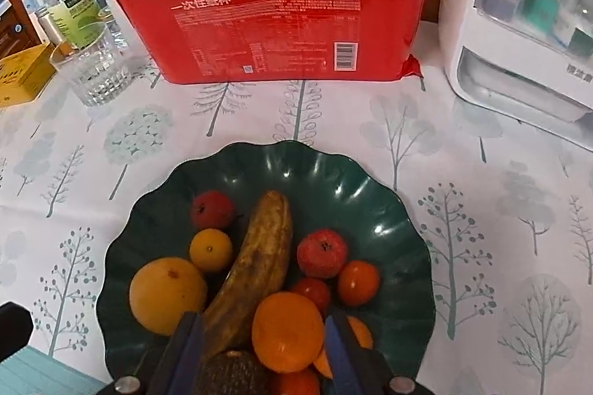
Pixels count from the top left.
Q1. For a loop over y counting up from 0 in top-left-origin pixel coordinates, which is reached first, the large bright orange located at (288, 324) or the red fruit located at (321, 254)?
A1. the red fruit

Q2. Scanning the photo bottom row first and moving up, which gets encountered earlier, the red fruit located at (321, 254) or the large bright orange located at (288, 324)?
A2. the large bright orange

